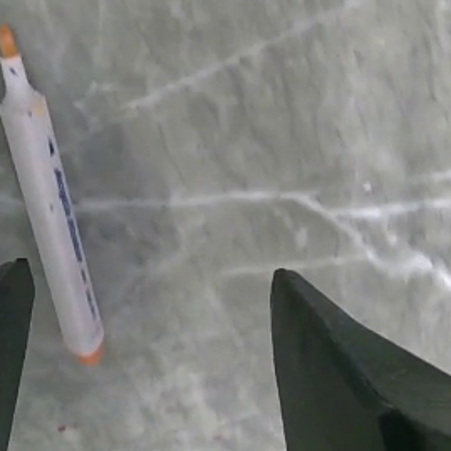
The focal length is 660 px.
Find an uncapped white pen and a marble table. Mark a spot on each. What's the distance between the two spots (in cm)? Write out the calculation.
Uncapped white pen: at (49, 200), depth ≈ 19.3 cm
Marble table: at (398, 47), depth ≈ 20.9 cm
Difference in the image plane ≈ 11.8 cm
Depth difference = 20.9 - 19.3 = 1.6 cm
Distance = √(difference in the image plane² + depth difference²) = √(11.8² + 1.6²) = 11.9 cm
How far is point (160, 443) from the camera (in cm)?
26.3
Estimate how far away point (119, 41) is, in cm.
18.1
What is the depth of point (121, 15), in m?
0.18
